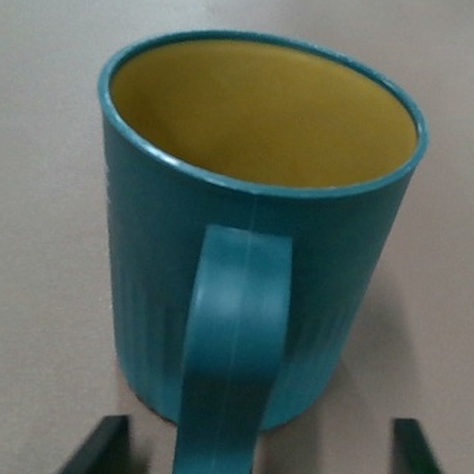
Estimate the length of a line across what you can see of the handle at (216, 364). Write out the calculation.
True size ≈ 1.7 cm
Edges: (183, 359), (275, 375)
Size in pixels = √((275 - 183)² + (375 - 359)²) = 93 px
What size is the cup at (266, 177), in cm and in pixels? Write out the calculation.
True size ≈ 11.4 cm
Edges: (257, 33), (282, 422)
Size in pixels = √((282 - 257)² + (422 - 33)²) = 390 px
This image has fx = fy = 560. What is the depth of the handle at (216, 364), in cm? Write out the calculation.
Depth = focal length · true size / size in pixels = 560 · 1.7 / 93 = 10.2 cm
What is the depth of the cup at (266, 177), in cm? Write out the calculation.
Depth = focal length · true size / size in pixels = 560 · 11.4 / 390 = 16.4 cm
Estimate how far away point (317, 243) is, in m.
0.12
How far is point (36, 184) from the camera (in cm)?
23.8
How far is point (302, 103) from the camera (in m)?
0.17
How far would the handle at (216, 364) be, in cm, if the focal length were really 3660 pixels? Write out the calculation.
Depth = focal length · true size / size in pixels = 3660 · 1.7 / 93 = 66.9 cm
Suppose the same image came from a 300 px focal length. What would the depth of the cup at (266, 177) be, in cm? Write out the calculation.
Depth = focal length · true size / size in pixels = 300 · 11.4 / 390 = 8.8 cm
